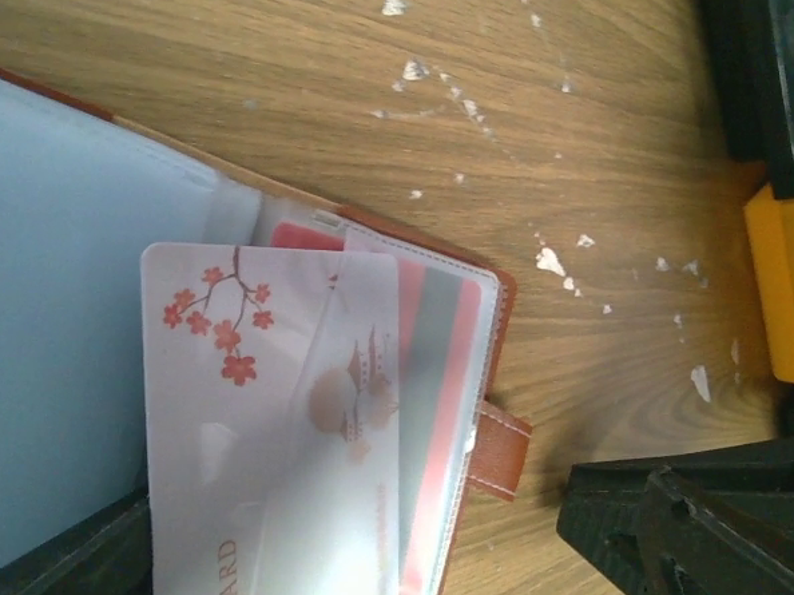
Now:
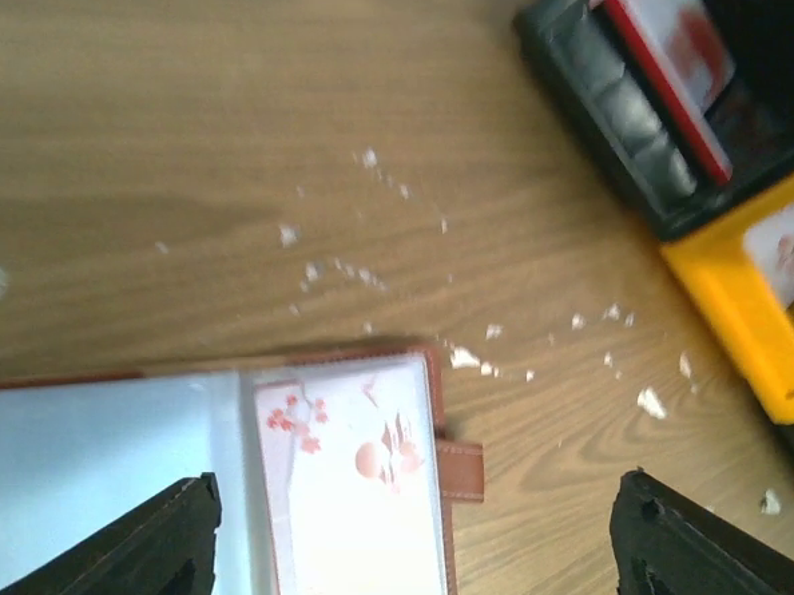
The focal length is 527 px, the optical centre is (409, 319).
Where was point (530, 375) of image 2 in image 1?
[607, 308]
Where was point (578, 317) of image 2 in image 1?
[663, 260]
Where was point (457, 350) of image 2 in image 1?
[546, 250]
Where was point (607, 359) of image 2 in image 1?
[677, 318]
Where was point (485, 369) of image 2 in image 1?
[568, 284]
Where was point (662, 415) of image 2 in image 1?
[707, 398]
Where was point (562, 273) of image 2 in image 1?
[661, 201]
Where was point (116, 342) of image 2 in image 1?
[111, 46]
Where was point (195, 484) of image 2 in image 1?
on the gripper
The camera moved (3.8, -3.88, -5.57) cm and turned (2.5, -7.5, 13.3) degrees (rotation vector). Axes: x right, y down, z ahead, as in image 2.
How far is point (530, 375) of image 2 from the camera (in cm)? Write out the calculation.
Match in image 1: (607, 308)
Lens distortion: small
With the camera's turn undone = (607, 308) rotated by (-2.5, 7.5, -13.3) degrees = (683, 275)
Parallax in x = 683 - 530 = 153 px
Pixels from centre = 683 - 409 = 274 px
Depth = (focal length * move right - pixels from centre * move ahead) / parallax = (527 * 3.8 - 274 * (-5.57)) / 153 = (2002.6 - (-1526.18)) / 153 = 3528.78 / 153 = 23.1 cm
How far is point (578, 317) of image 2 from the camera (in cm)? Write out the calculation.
Match in image 1: (663, 260)
Lens distortion: small
With the camera's turn undone = (663, 260) rotated by (-2.5, 7.5, -13.3) degrees = (732, 211)
Parallax in x = 732 - 578 = 154 px
Pixels from centre = 732 - 409 = 323 px
Depth = (focal length * move right - pixels from centre * move ahead) / parallax = (527 * 3.8 - 323 * (-5.57)) / 154 = (2002.6 - (-1799.11)) / 154 = 3801.71 / 154 = 24.7 cm
